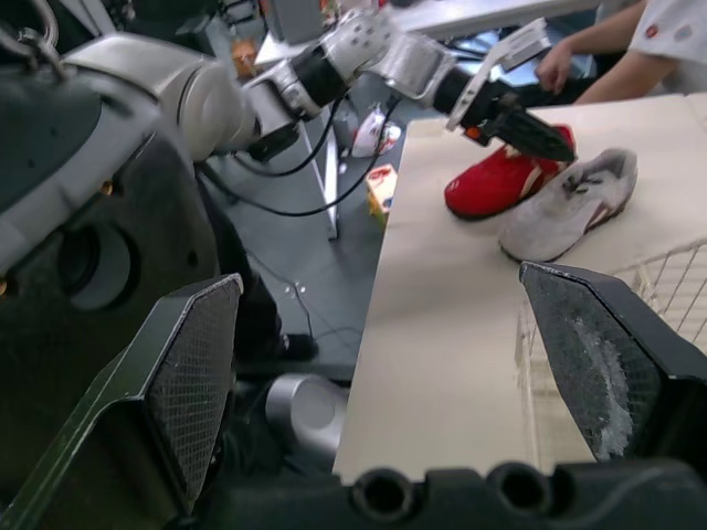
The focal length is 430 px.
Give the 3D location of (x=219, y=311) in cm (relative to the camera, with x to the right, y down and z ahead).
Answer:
(-2.8, 1.0, 9.1)

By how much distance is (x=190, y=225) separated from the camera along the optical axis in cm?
26.5

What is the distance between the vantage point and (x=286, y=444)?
1.643ft

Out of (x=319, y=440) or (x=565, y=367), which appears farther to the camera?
(x=319, y=440)

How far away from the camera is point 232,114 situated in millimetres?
360

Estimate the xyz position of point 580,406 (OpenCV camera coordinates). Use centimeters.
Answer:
(4.3, 2.6, 7.9)

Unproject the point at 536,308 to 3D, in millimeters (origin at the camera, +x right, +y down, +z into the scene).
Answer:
(43, 10, 100)

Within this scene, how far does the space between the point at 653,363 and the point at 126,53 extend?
33.5 cm

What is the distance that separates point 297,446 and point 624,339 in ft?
1.618

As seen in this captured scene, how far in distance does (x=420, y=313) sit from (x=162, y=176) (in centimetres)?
27.8

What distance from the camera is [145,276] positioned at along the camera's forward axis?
231 millimetres

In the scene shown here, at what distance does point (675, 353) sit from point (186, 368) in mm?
77

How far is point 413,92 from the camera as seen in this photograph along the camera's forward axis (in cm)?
41.6

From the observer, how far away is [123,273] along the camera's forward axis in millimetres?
219

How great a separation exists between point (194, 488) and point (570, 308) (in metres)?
0.076

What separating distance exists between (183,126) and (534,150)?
31.7 cm

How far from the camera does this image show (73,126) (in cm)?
19.4

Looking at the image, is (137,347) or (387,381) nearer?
(137,347)

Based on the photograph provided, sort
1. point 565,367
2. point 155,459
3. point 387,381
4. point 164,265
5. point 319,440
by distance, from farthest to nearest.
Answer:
point 319,440, point 387,381, point 164,265, point 565,367, point 155,459

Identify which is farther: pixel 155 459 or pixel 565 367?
pixel 565 367

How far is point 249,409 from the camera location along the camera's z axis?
1.598 feet

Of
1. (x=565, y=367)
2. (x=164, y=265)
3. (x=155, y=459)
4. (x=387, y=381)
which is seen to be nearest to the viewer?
(x=155, y=459)

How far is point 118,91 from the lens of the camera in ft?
0.803
